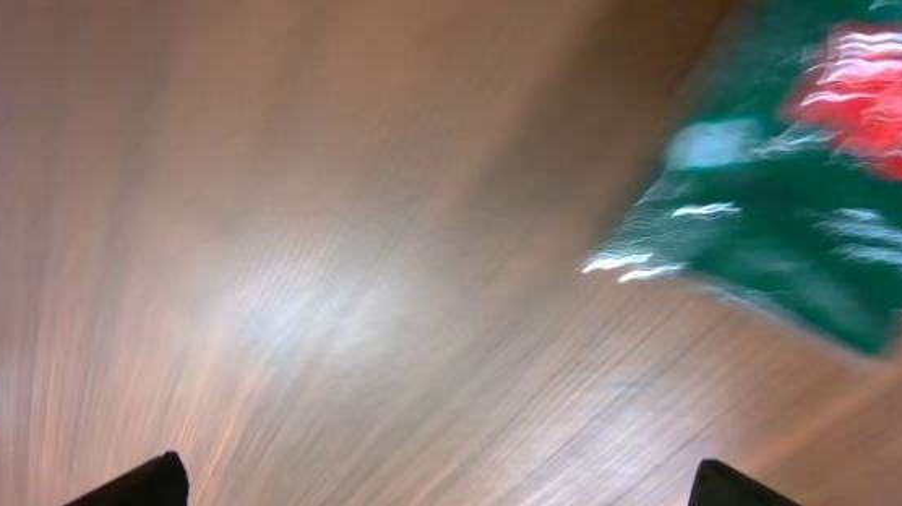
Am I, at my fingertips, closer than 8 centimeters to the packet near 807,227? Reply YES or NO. NO
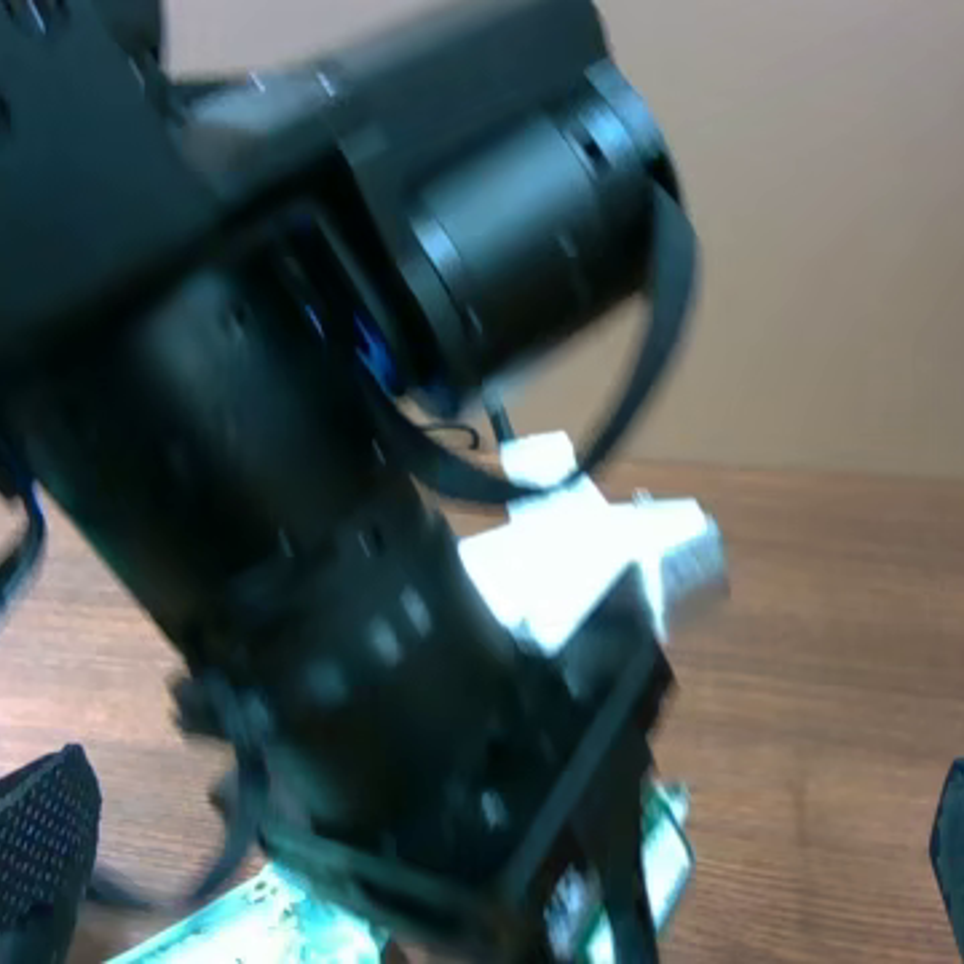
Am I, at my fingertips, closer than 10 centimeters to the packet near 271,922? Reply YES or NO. NO
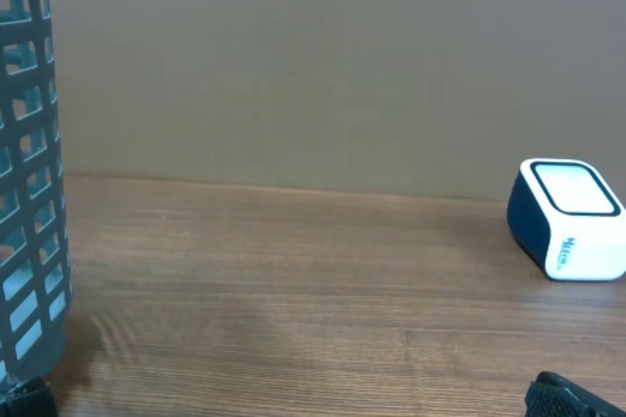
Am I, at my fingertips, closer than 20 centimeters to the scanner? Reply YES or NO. NO
